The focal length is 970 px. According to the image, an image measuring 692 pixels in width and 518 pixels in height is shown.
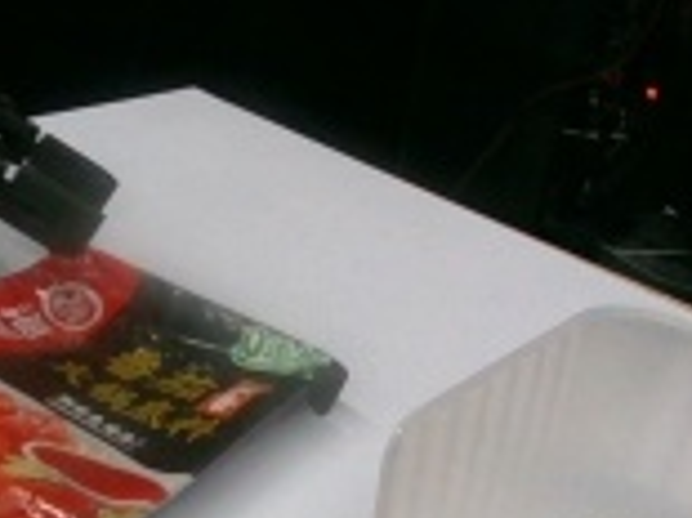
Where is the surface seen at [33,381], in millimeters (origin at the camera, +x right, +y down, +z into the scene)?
(-117, 46, 353)

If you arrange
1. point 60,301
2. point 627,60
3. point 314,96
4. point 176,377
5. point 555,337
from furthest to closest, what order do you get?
point 627,60
point 314,96
point 60,301
point 176,377
point 555,337

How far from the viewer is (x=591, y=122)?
2.03 meters

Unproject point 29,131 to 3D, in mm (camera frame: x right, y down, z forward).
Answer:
(-137, -55, 414)

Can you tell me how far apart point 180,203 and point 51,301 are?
0.18 meters

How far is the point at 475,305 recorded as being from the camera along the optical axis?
1.685 feet

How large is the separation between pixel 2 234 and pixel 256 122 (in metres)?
0.26

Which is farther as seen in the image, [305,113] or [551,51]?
[305,113]

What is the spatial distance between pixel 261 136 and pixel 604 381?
1.387 ft

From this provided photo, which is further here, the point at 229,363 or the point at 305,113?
the point at 305,113

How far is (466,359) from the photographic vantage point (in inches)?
18.21

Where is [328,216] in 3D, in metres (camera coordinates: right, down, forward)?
(-0.012, -0.024, 0.590)

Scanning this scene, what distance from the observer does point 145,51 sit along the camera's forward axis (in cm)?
163.8

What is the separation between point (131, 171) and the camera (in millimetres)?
610

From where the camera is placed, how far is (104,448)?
323 millimetres

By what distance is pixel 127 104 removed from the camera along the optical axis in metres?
0.72

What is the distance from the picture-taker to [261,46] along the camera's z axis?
1.81m

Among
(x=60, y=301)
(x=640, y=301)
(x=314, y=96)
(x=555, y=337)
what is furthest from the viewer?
(x=314, y=96)

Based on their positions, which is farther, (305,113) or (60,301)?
(305,113)

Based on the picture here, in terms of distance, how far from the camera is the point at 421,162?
189.3 centimetres

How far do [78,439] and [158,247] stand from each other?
20.9 cm

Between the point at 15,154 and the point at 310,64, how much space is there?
1.53 metres

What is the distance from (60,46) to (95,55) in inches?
2.86
